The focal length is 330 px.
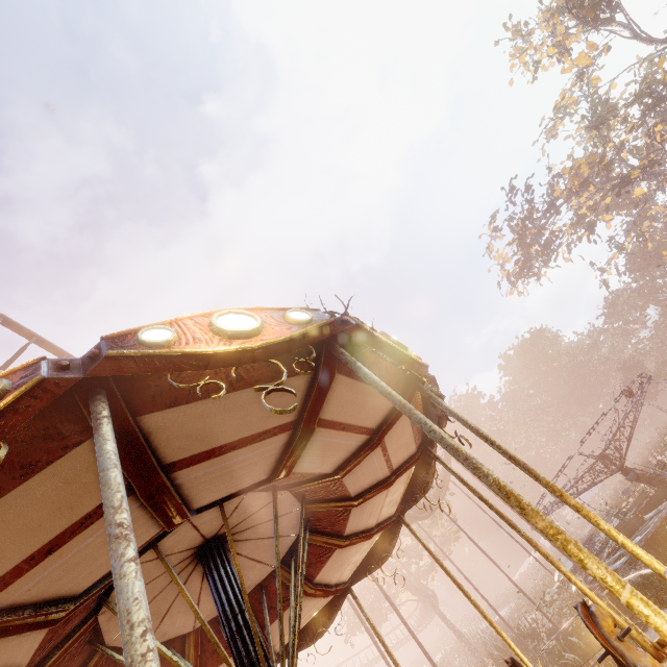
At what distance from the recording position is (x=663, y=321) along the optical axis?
187ft

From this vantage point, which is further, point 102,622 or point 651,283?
point 651,283

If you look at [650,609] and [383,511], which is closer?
[650,609]

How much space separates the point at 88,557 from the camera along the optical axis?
2684 millimetres

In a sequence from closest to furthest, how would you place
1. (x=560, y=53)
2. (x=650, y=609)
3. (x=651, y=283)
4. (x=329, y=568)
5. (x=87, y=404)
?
(x=650, y=609) → (x=87, y=404) → (x=329, y=568) → (x=560, y=53) → (x=651, y=283)

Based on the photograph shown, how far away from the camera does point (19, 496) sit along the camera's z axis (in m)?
2.16

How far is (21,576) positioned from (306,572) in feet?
14.9

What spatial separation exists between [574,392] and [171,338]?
77.0 m

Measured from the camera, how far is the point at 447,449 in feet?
7.52

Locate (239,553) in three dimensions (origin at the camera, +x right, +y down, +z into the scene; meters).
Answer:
(-1.46, 3.42, 5.17)

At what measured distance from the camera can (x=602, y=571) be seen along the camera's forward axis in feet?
5.44

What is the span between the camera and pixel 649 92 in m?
30.1

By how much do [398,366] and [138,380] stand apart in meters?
2.36

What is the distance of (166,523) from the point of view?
9.76 feet

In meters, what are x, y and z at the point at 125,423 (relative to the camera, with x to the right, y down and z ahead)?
(-1.43, 0.62, 2.30)

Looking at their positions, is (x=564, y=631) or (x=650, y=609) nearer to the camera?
(x=650, y=609)

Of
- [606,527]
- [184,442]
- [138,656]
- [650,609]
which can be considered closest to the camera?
[138,656]

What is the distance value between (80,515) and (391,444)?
3.75 m

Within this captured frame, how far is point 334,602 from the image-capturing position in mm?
7055

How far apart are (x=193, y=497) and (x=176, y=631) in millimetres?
3364

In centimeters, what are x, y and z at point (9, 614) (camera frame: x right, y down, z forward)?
(-238, 207, 245)

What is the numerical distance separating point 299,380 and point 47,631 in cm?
300

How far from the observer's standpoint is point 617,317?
222 feet
